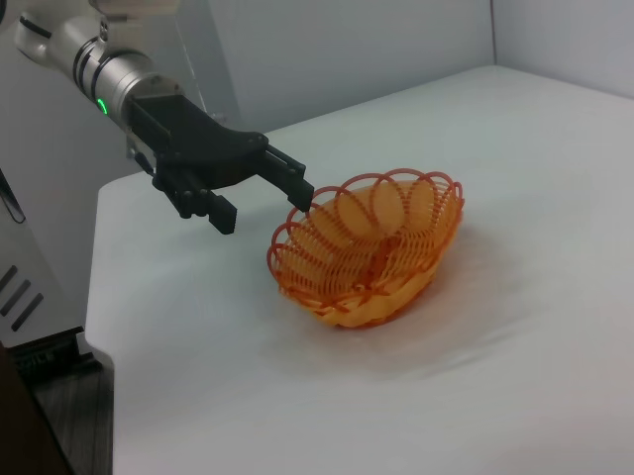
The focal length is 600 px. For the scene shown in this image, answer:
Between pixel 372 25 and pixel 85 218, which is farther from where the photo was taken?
pixel 85 218

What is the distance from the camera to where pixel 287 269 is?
0.42 metres

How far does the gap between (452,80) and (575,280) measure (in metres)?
0.56

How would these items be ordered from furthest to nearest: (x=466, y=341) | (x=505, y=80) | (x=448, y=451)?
(x=505, y=80) > (x=466, y=341) > (x=448, y=451)

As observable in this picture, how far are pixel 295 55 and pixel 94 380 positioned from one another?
0.97 meters

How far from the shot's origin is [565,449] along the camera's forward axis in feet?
0.92

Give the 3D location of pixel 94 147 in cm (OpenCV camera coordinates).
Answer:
(-40.4, -16.1, 106.6)

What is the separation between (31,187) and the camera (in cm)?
106.6

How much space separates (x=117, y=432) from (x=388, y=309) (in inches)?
7.09

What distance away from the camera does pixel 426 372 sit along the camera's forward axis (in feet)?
1.13

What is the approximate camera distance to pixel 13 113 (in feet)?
3.31

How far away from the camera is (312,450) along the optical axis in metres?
0.31

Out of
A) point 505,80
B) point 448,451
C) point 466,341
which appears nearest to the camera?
point 448,451

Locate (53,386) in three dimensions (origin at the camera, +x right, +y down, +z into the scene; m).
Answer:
(-0.642, 0.352, 1.443)

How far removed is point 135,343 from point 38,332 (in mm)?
1058

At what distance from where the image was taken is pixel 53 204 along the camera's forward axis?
1089 mm

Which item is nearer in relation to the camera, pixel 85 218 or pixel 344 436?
pixel 344 436

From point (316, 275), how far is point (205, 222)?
220 mm

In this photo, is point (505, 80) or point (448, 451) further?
point (505, 80)

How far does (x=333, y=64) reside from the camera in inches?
34.18

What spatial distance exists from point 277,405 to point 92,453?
40.59 inches

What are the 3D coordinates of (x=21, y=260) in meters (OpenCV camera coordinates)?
(-0.634, 0.046, 1.271)

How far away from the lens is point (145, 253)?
1.899ft
